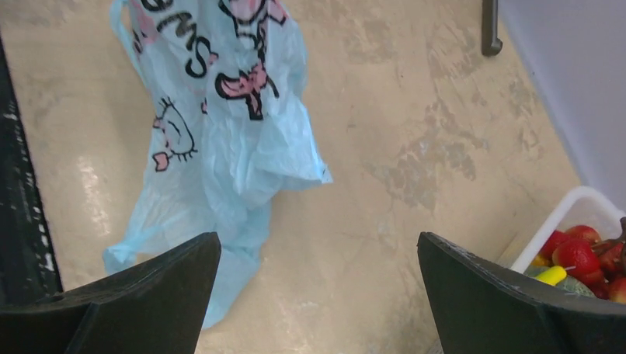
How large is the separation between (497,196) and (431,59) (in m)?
0.229

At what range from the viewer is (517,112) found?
1.715 ft

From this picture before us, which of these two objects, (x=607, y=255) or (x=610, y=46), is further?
(x=610, y=46)

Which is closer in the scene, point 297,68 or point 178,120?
point 297,68

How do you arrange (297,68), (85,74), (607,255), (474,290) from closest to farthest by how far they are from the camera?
(474,290)
(297,68)
(607,255)
(85,74)

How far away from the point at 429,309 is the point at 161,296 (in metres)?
0.400

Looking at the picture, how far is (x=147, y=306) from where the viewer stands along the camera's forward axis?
8.7cm

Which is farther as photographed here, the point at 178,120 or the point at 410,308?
the point at 410,308

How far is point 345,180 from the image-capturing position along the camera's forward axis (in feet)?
1.442

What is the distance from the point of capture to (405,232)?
438 mm

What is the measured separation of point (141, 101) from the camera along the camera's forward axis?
0.414 meters

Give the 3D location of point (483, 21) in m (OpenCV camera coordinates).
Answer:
(0.283, -0.259, 0.551)

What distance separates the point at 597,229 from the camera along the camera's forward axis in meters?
0.396

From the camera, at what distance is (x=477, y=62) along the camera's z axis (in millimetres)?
531

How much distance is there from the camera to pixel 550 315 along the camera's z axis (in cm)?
6.2

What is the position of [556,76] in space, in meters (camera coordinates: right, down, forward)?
(0.397, -0.164, 0.534)

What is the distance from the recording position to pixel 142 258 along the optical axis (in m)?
0.307

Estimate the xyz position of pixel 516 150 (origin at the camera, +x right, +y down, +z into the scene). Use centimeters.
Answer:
(31.2, -4.1, 50.5)

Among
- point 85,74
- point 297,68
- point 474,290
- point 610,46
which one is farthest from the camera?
point 610,46

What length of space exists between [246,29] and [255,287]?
0.275m

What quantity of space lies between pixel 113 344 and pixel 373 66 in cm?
48.0

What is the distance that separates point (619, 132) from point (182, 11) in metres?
0.588

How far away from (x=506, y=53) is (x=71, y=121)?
2.077 ft
